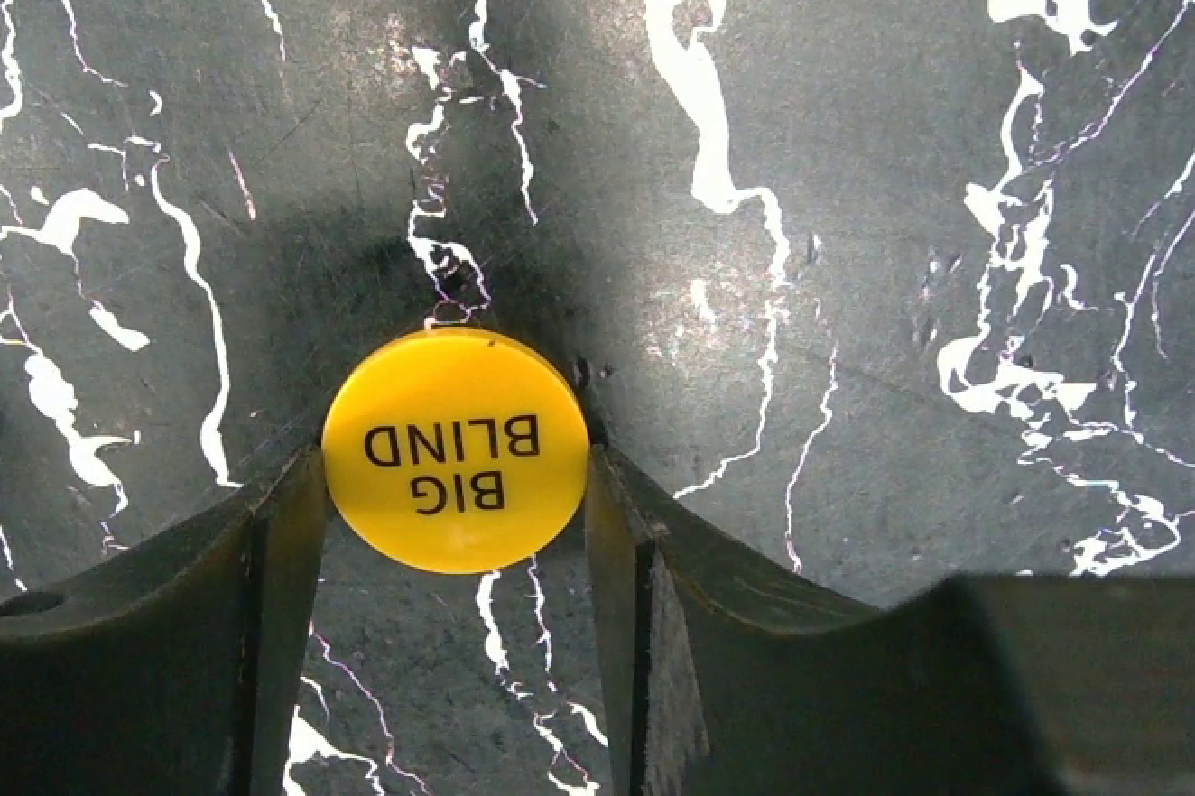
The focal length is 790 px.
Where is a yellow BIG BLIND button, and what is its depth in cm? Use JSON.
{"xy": [453, 425], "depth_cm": 14.1}
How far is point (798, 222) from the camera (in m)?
0.14
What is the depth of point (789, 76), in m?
0.13
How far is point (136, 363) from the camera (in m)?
0.14
